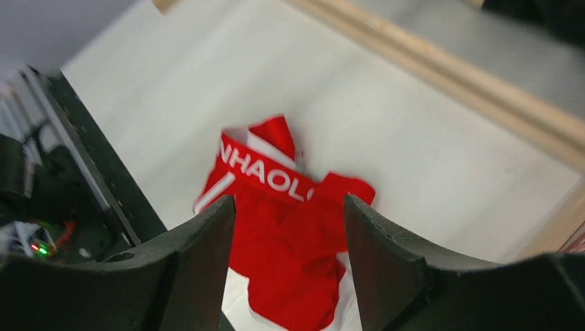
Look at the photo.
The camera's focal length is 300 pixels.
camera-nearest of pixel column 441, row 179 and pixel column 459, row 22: pixel column 441, row 179
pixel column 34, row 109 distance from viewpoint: 487 millimetres
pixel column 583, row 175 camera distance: 270 millimetres
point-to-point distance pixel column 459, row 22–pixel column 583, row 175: 209 millimetres
